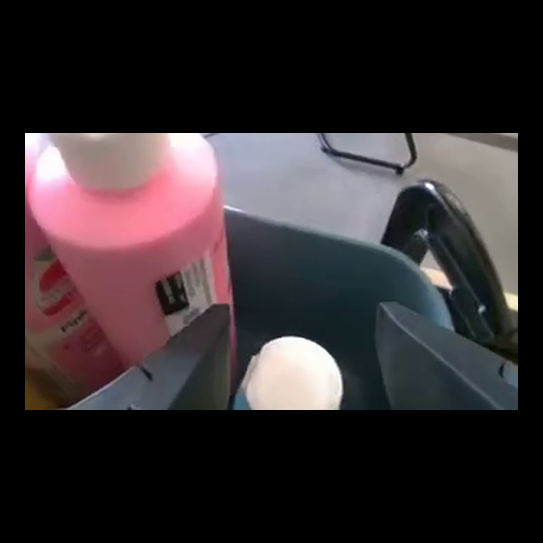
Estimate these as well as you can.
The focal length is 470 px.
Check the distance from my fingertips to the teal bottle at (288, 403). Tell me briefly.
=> That's about 27 millimeters.
